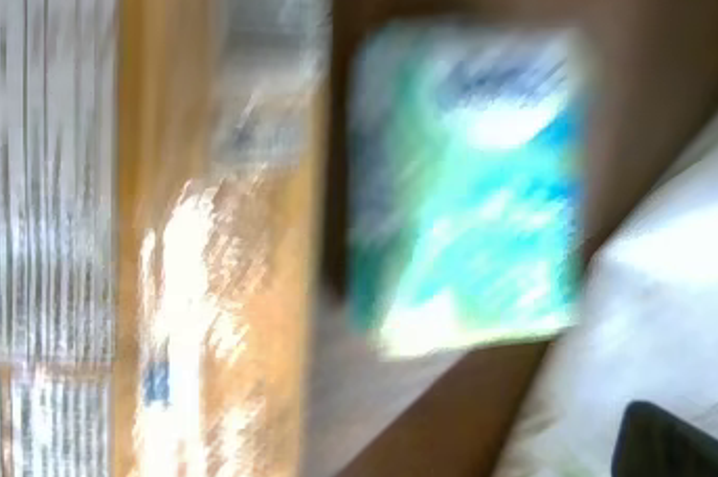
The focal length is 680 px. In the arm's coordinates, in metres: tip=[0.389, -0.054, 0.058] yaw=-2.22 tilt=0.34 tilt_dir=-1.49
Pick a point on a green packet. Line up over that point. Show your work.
Green packet: at (463, 128)
Going straight down, the gripper lands at: (220, 275)
Gap right in the image ≈ 0.044 m
Gap up in the image ≈ 0.038 m
Image right, in the arm's axes = (cos(yaw), sin(yaw)) = (cos(-2.22), sin(-2.22)) = (-0.605, -0.797)
Image up, in the arm's axes = (-sin(yaw), cos(yaw)) = (0.797, -0.605)
Move = gap right · image right + gap up · image up = 0.044 · (-0.605, -0.797) + 0.038 · (0.797, -0.605) = (0.004, -0.058) m
New position = tip + move = (0.389, -0.054) + (0.004, -0.058) = (0.393, -0.112) m
Length of the move = √(0.004² + (-0.058)²) = 0.058 m
Lined up to begin with (within 0.02 m)? 0.058 ≥ 0.02, so no
